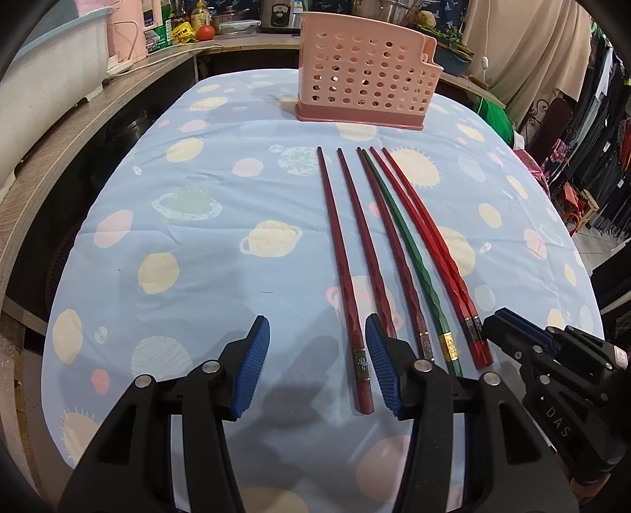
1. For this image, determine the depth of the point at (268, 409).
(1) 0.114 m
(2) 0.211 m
1
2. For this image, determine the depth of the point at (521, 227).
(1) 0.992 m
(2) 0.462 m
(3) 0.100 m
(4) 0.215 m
4
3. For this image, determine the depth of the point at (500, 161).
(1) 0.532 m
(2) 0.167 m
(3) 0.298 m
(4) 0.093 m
3
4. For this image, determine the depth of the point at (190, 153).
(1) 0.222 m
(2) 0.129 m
1
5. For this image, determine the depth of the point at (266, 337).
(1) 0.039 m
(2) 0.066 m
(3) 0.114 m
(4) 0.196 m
3
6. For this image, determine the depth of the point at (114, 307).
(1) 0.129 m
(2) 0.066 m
1
